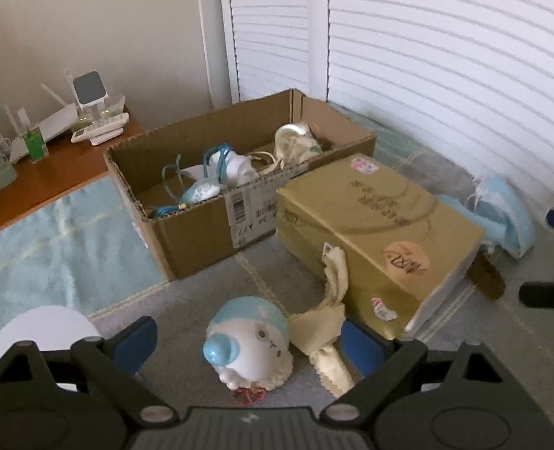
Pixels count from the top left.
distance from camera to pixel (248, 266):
251 millimetres
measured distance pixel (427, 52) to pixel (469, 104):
89 millimetres
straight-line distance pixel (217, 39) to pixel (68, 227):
773 millimetres
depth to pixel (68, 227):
291 millimetres
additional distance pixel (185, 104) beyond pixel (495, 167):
580 millimetres
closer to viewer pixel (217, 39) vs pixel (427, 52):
Pixel (427, 52)
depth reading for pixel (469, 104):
325 millimetres
